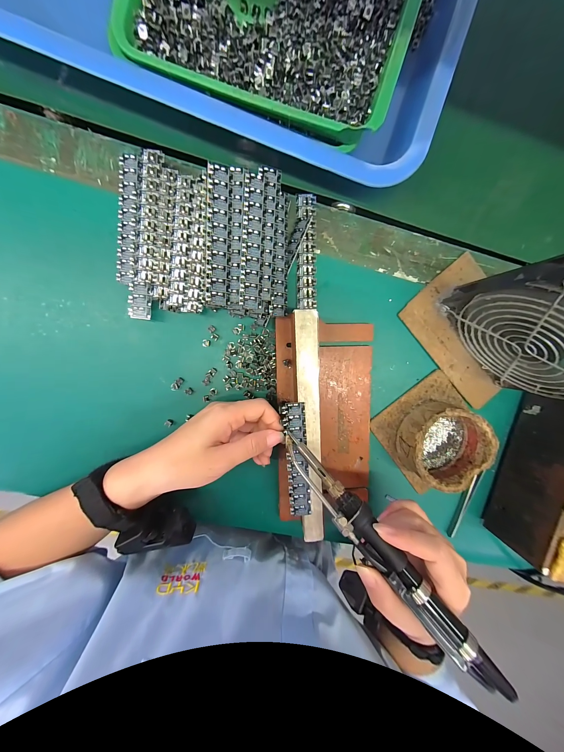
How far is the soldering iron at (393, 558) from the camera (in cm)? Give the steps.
Opposite edges: (285, 424), (510, 701)
True span across the line of sight ≈ 26.5 cm
Span in pixels = sqrt((510 - 285)^2 + (701 - 424)^2) = 357 px
Focal length ≈ 250 px
Depth = focal length * true span / span in pixels = 250 * 26.5 / 357 = 18.6 cm
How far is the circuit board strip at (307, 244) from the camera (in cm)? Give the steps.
Opposite edges: (306, 193), (306, 309)
True span across the line of sight ≈ 11.4 cm
Span in pixels = 309 - 193 = 116 px
Depth = focal length * true span / span in pixels = 250 * 11.4 / 116 = 24.6 cm
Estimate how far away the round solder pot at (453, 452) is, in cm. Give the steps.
Opposite edges: (396, 446), (499, 446)
True span across the line of sight ≈ 10.7 cm
Span in pixels = 499 - 396 = 103 px
Depth = focal length * true span / span in pixels = 250 * 10.7 / 103 = 26.0 cm
